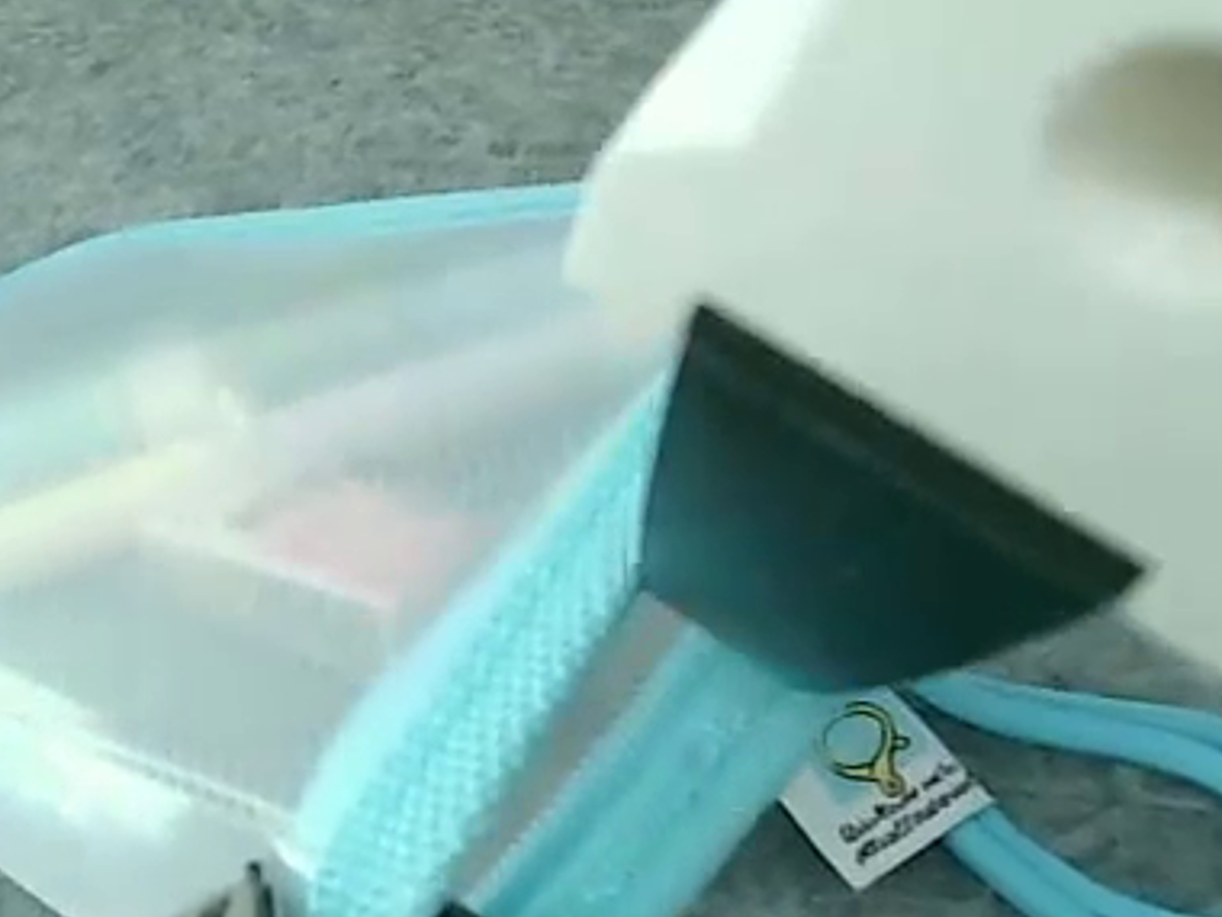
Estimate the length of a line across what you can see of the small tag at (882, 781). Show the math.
Actual size ≈ 2.6 cm
Edge pixels: (810, 845), (936, 734)
Size in the image = √((936 - 810)² + (845 - 734)²) = 168 px
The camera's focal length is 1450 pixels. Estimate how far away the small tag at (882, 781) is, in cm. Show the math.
Depth = focal length × actual size / size in the image = 1450 × 2.6 / 168 = 22.4 cm
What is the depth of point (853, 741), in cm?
21.4
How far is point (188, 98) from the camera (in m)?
0.393
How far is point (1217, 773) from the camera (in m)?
0.212
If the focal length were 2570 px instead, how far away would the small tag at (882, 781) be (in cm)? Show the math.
Depth = focal length × actual size / size in the image = 2570 × 2.6 / 168 = 39.8 cm
